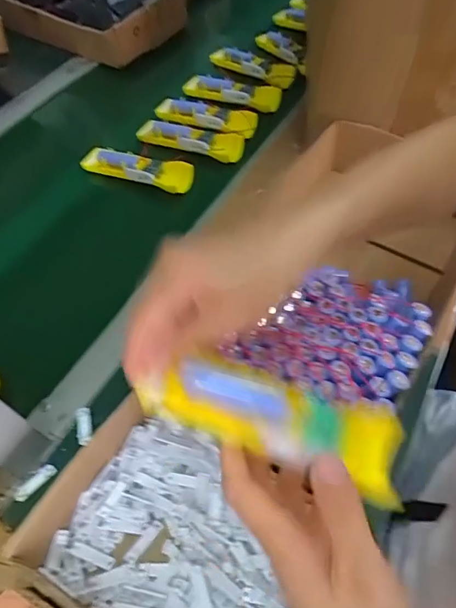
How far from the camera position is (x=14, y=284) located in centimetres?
78.4

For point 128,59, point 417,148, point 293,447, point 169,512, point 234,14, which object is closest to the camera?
point 293,447

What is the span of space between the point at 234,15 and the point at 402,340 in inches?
35.76

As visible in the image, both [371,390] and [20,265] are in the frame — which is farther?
[20,265]

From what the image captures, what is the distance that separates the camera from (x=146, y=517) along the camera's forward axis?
1.237 feet

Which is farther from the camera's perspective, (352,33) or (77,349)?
(77,349)

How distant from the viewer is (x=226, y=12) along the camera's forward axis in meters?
0.97

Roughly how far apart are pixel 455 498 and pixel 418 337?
0.17 m

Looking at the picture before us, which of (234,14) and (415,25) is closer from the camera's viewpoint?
(415,25)

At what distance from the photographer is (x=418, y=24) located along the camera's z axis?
56.7cm

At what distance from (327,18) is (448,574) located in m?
0.65

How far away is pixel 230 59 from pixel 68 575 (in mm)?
762

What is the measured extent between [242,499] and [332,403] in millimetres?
141

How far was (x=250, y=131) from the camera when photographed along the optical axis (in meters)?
0.64

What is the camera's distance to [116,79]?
78.0 centimetres

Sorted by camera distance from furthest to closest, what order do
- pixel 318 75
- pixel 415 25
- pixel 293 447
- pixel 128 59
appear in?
pixel 128 59 > pixel 318 75 > pixel 415 25 > pixel 293 447

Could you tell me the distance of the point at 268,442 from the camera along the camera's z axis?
256mm

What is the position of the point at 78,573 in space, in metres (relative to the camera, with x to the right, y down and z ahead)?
(-0.119, 0.215, 0.352)

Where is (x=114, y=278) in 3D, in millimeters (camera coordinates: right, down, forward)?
(-201, -43, 796)

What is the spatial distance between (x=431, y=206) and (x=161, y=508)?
353 millimetres

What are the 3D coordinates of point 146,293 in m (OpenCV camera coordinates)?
(-0.048, -0.006, 0.265)

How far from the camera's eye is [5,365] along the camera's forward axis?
802 mm

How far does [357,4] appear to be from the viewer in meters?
0.56
